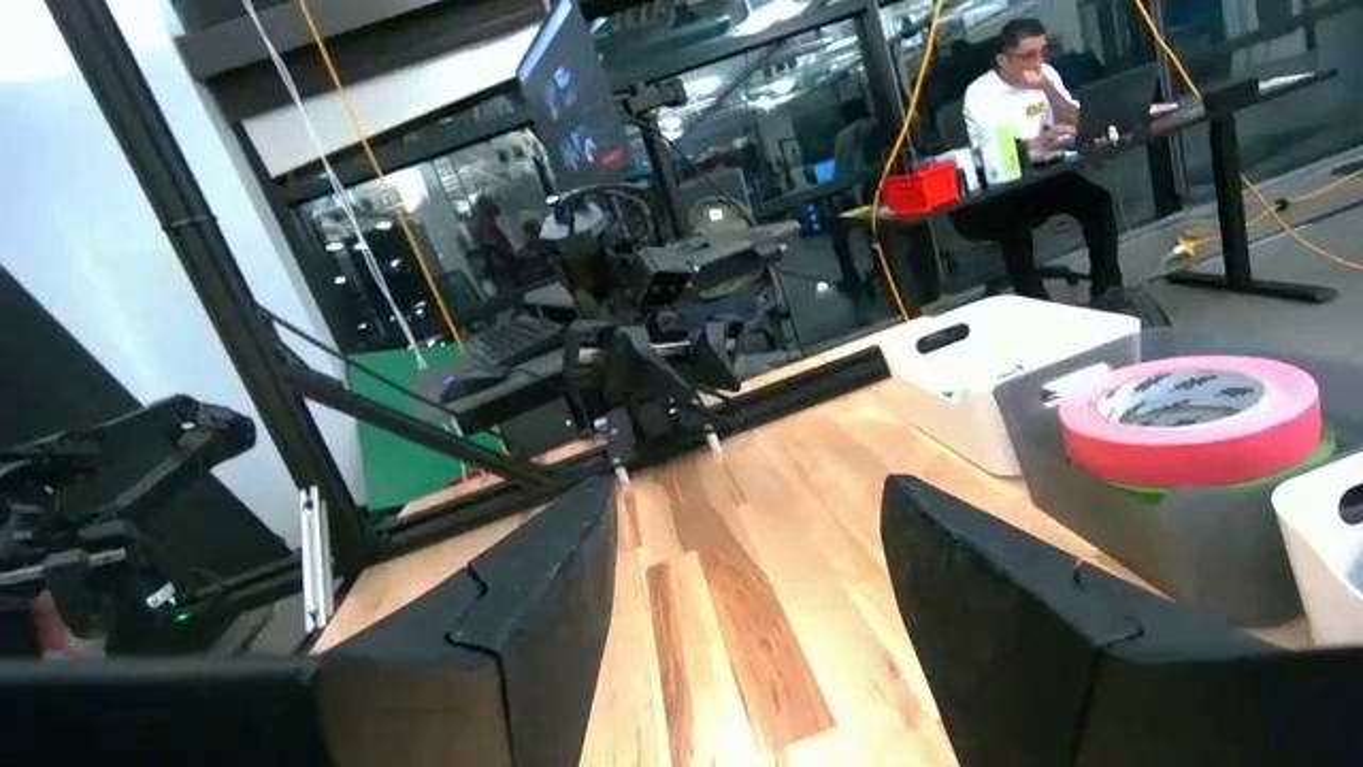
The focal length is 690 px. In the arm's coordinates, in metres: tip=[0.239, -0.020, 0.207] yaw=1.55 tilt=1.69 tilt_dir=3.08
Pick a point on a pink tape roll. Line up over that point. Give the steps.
Pink tape roll: at (1214, 425)
Where the gripper would land: below the image
Offset right in the image ≈ 0.223 m
Offset up in the image ≈ 0.231 m
Image right, in the arm's axes = (cos(yaw), sin(yaw)) = (cos(1.55), sin(1.55)) = (0.021, 1.000)
Image up, in the arm's axes = (-sin(yaw), cos(yaw)) = (-1.000, 0.021)
Move = offset right × image right + offset up × image up = 0.223 × (0.021, 1.000) + 0.231 × (-1.000, 0.021) = (-0.226, 0.228) m
Goal = tip + move = (0.239, -0.020) + (-0.226, 0.228) = (0.013, 0.208) m
Length of the move = √((-0.226)² + 0.228²) = 0.321 m
Already lined up (within 0.02 m)? 0.321 ≥ 0.02, so no
